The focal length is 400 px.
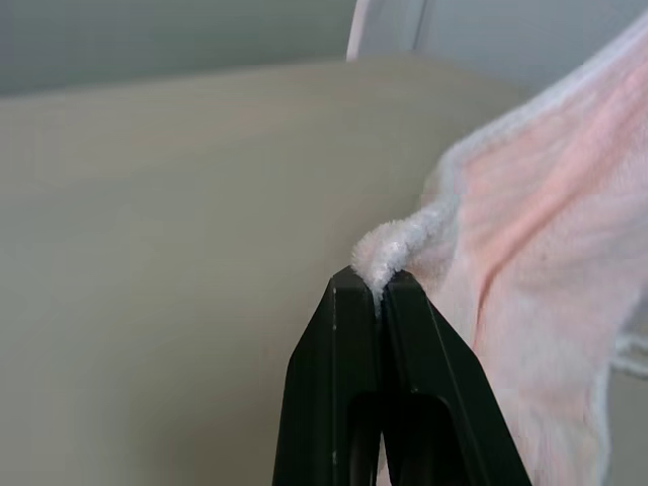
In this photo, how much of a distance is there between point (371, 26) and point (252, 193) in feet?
2.520

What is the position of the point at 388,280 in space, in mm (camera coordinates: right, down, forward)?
(13, 7, 80)

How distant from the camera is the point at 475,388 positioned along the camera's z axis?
62mm

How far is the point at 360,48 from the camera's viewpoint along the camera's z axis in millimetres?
913

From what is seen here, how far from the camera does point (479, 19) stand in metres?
0.830

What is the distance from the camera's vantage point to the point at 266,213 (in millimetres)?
286

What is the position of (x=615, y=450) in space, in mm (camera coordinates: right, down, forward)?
(128, 90, 172)

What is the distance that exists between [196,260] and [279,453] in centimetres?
19.9

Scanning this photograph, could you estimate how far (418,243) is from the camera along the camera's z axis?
0.298ft

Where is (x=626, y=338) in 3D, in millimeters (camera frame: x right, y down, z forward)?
(154, 48, 199)

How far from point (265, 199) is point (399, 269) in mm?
225

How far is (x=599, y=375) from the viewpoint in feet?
0.621

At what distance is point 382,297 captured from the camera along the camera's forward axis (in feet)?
0.256

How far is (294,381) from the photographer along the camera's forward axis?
0.209 ft

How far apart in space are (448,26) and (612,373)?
872 mm

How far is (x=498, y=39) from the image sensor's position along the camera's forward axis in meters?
0.824

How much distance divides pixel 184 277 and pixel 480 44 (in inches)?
34.06
